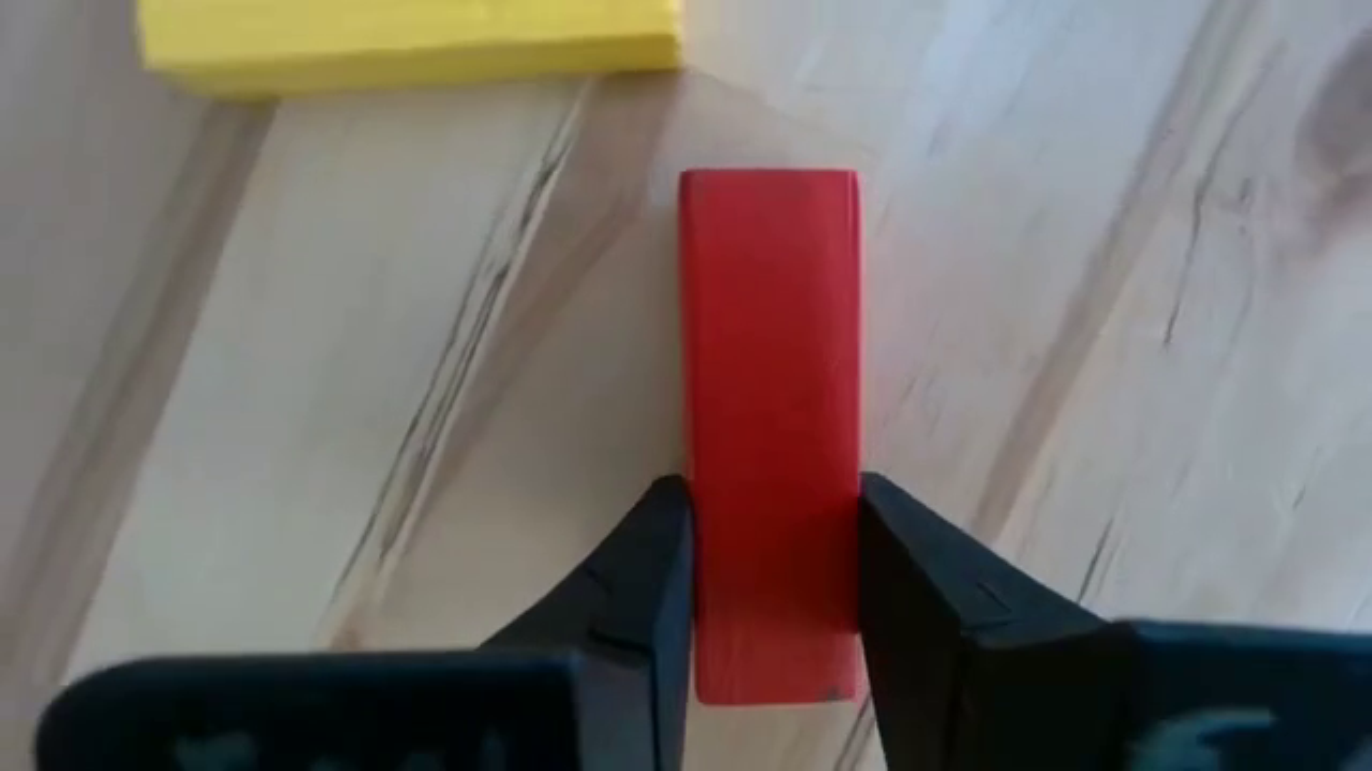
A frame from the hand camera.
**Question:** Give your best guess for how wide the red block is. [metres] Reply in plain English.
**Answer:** Roughly 0.023 meters.

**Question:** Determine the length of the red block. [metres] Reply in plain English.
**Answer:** Roughly 0.073 meters at its longest.

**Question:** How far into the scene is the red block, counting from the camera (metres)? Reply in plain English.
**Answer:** 0.092 meters or so.

